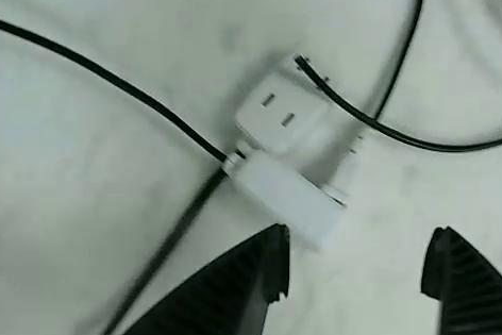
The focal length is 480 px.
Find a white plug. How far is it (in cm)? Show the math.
Pixel: (284, 109)
Edge pixels: (248, 140), (311, 82)
Size in the image = √((311 − 248)² + (140 − 82)²) = 86 px
Actual size ≈ 4.3 cm
Distance = focal length × actual size ÷ size in the image = 480 × 4.3 ÷ 86 = 24.0 cm
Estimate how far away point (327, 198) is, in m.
0.240
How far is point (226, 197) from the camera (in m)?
0.244
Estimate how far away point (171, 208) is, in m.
0.245
